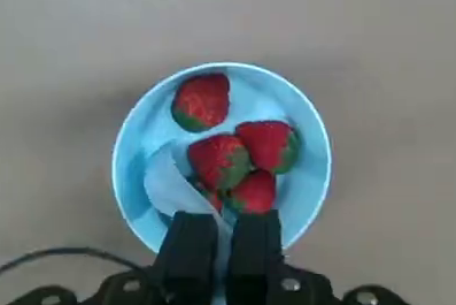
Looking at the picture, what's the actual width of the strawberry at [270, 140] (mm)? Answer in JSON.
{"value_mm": 30}
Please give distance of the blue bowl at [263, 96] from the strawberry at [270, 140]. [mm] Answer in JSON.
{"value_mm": 30}
